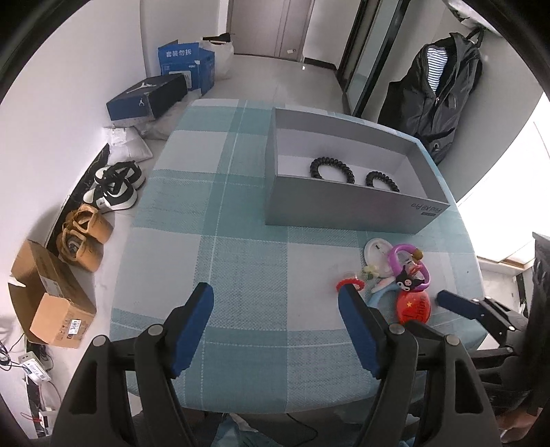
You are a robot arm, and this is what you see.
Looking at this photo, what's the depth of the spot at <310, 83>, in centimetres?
142.2
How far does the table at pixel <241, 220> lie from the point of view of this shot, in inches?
7.4
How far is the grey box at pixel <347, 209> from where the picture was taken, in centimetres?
16.9
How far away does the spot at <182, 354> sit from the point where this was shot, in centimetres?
6.6
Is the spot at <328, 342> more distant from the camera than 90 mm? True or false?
true
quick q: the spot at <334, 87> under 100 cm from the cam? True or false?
false
